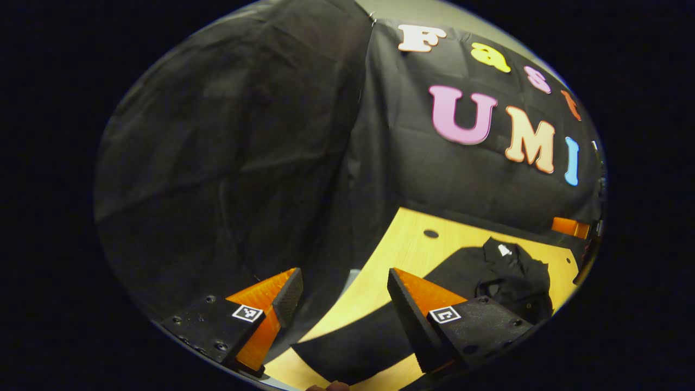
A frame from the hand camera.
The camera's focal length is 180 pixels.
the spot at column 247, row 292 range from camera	8.2 centimeters.
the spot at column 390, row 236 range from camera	44.0 centimeters.
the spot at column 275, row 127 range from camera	31.4 centimeters.
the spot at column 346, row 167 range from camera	78.0 centimeters.
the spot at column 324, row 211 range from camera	66.5 centimeters.
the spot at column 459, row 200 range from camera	67.1 centimeters.
